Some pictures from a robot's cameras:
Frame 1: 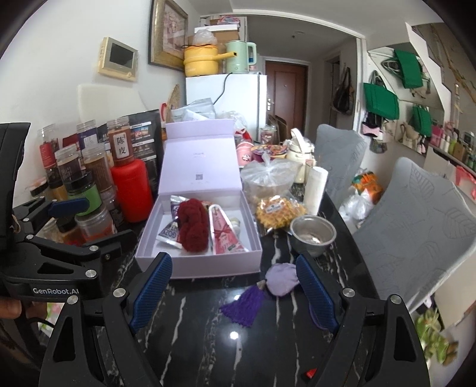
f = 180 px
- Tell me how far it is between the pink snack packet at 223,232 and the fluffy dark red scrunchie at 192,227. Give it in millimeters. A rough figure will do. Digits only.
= 64
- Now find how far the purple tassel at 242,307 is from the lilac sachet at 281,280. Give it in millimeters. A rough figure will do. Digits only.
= 77
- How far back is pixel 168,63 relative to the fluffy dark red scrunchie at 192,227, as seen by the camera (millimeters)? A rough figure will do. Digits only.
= 428
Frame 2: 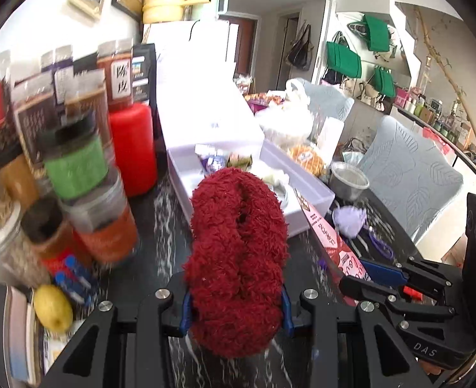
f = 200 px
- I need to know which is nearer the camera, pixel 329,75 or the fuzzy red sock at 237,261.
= fuzzy red sock at 237,261
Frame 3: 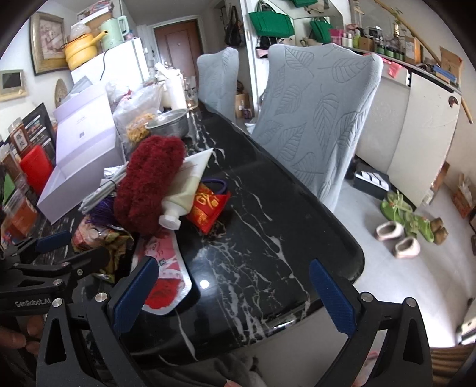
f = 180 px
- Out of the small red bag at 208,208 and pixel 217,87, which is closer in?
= small red bag at 208,208
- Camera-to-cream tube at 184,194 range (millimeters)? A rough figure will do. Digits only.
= 172
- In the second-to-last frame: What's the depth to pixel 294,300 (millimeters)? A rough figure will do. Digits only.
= 73
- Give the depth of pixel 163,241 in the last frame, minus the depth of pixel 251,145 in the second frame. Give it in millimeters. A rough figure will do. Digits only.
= -260
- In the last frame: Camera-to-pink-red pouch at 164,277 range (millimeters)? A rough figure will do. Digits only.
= 144
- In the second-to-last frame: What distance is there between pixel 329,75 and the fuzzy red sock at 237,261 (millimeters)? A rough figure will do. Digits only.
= 2227
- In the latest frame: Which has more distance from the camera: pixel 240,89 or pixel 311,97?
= pixel 240,89
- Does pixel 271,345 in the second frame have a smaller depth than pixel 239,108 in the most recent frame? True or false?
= True
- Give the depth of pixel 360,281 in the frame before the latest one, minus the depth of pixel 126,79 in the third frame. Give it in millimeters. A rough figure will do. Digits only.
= -688
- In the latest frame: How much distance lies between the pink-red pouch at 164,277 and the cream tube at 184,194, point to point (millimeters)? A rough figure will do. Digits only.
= 81
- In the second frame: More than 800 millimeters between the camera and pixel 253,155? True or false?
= False
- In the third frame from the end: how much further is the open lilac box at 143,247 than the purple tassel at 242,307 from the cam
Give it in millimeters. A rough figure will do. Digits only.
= 60
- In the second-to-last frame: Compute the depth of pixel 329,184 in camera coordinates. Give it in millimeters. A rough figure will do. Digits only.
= 405
